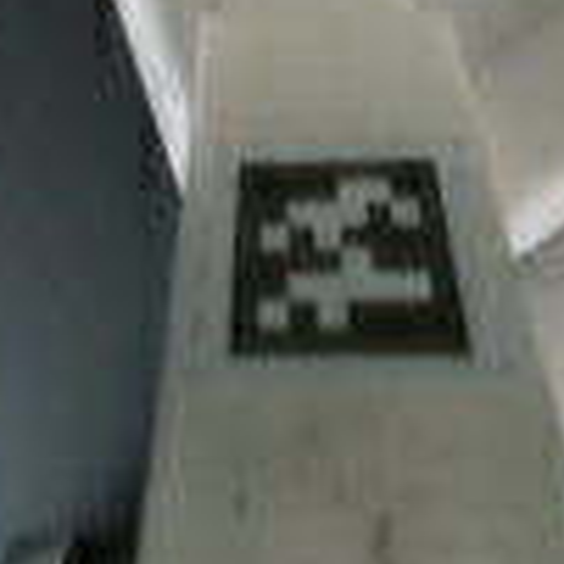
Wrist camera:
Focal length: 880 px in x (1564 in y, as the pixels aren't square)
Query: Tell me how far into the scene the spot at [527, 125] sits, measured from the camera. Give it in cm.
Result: approximately 13.2 cm
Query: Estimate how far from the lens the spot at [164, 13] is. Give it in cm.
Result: approximately 11.4 cm
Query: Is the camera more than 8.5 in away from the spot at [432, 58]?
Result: no
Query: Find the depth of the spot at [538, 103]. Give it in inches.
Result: approximately 5.2 in
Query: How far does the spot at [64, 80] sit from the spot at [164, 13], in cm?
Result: approximately 3.4 cm
